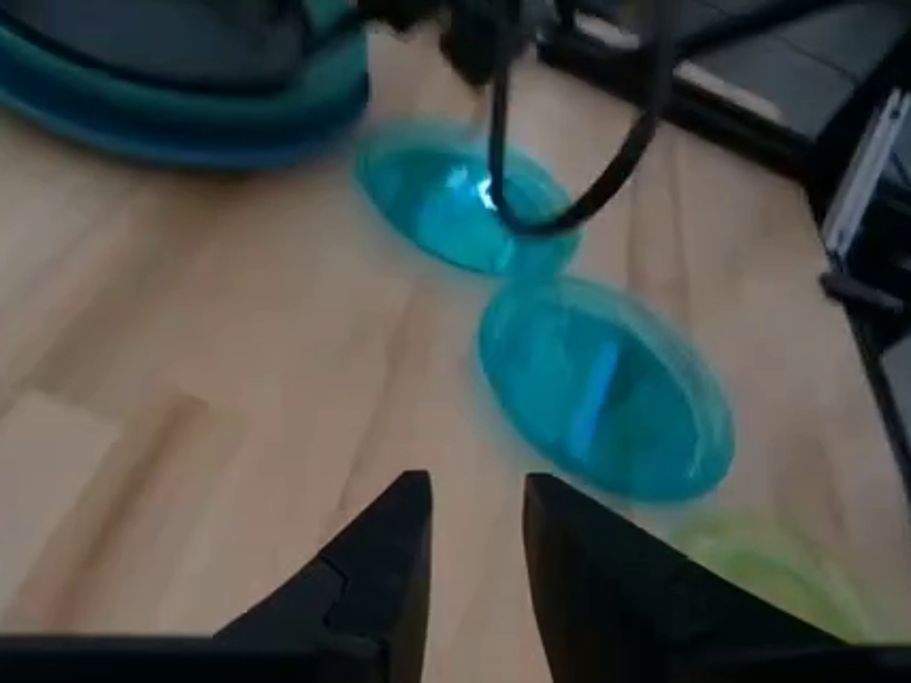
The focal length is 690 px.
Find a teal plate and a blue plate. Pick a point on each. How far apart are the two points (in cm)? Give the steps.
Teal plate: pixel (609, 392), depth ≈ 39.1 cm
Blue plate: pixel (60, 107), depth ≈ 35.7 cm
Offset across the image ≈ 33.1 cm
Depth offset = 39.1 − 35.7 = 3.4 cm
Distance = √(offset across the image² + depth offset²) = √(33.1² + 3.4²) = 33.3 cm
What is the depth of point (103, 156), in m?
0.375
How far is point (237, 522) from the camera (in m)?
0.273
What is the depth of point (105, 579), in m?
0.244
